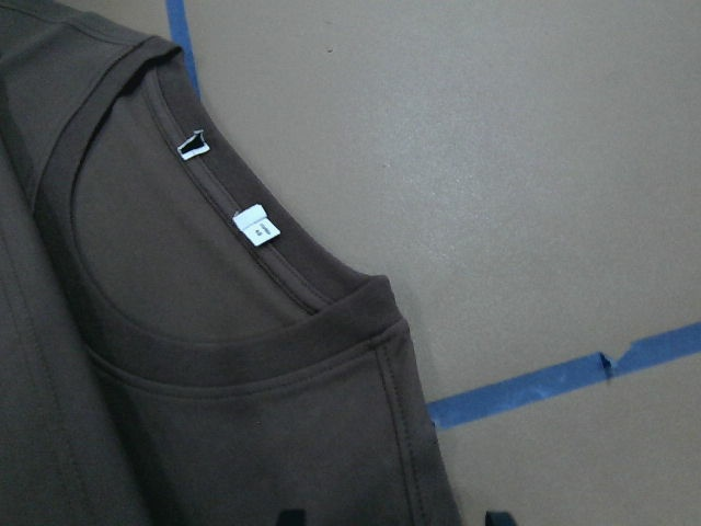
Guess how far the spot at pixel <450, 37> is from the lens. ~25.7 centimetres.
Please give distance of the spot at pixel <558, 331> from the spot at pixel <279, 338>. ~10.3 centimetres.
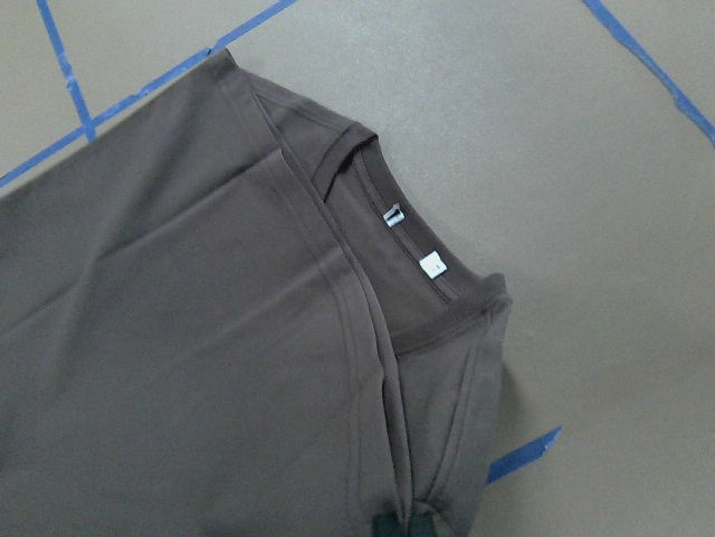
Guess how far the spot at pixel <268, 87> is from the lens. ~42.4 centimetres.
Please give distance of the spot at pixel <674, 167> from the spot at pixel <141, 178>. ~39.4 centimetres.
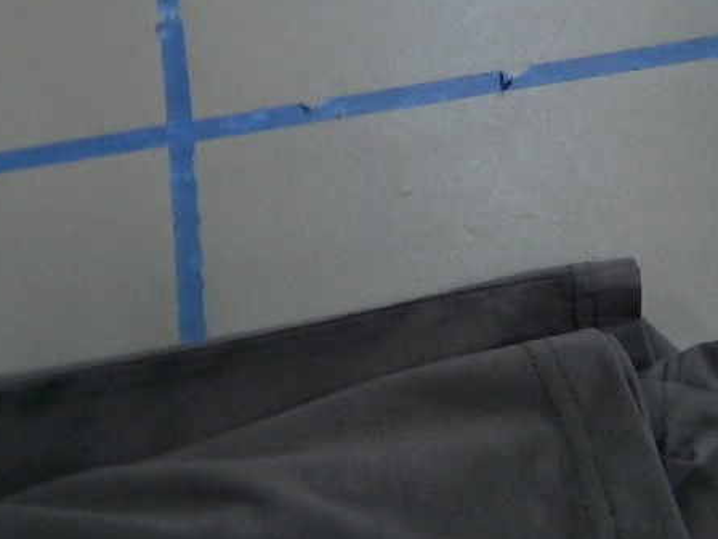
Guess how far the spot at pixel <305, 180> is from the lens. ~27.1 centimetres.
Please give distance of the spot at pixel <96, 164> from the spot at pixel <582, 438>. ~19.6 centimetres.
